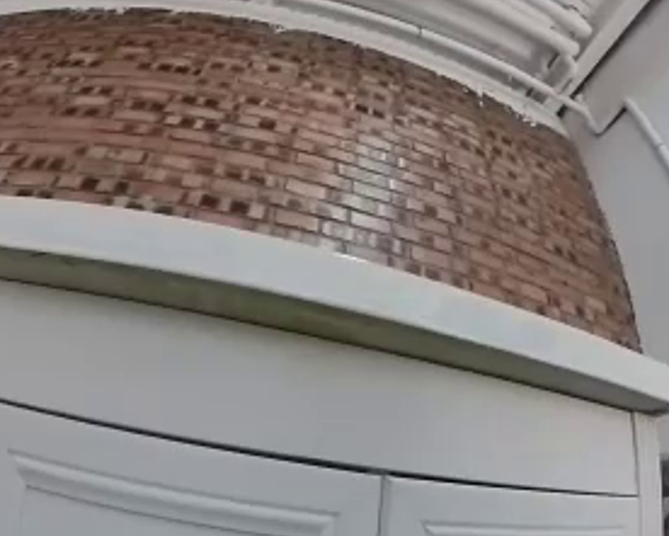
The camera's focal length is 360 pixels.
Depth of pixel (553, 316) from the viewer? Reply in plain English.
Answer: 1084 mm from the camera.
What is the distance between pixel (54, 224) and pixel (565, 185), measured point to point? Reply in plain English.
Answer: Estimated: 1852 mm.
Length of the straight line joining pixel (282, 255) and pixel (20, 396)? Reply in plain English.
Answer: Somewhere around 217 mm.
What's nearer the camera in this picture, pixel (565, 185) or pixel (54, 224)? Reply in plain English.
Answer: Pixel (54, 224), I think.
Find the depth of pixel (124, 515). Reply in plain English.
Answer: Approximately 175 mm.
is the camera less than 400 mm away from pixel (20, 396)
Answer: Yes.
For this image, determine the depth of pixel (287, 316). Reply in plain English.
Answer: I'd estimate 268 mm.
